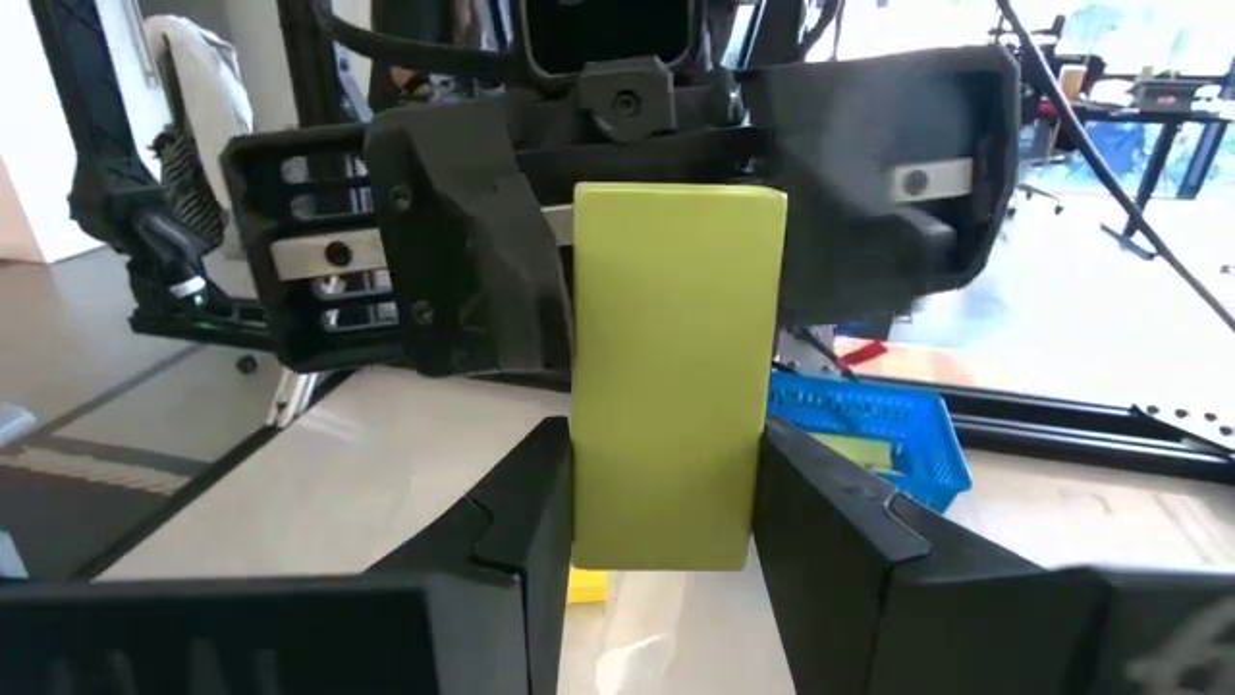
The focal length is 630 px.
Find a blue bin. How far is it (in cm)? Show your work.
Location: (894, 414)
Edge pixels: (811, 378), (970, 474)
Span in the image = √((970 - 811)² + (474 - 378)²) = 186 px
Physical span ≈ 13.1 cm
Distance from the camera = focal length × physical span / span in the image = 630 × 13.1 / 186 = 44.4 cm
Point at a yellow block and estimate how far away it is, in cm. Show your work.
Location: (680, 244)
Edge pixels: (574, 376), (767, 377)
Span in the image = √((767 - 574)² + (377 - 376)²) = 193 px
Physical span ≈ 2.7 cm
Distance from the camera = focal length × physical span / span in the image = 630 × 2.7 / 193 = 8.8 cm
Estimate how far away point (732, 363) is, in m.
0.087
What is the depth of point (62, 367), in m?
2.325
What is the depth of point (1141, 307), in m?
2.588
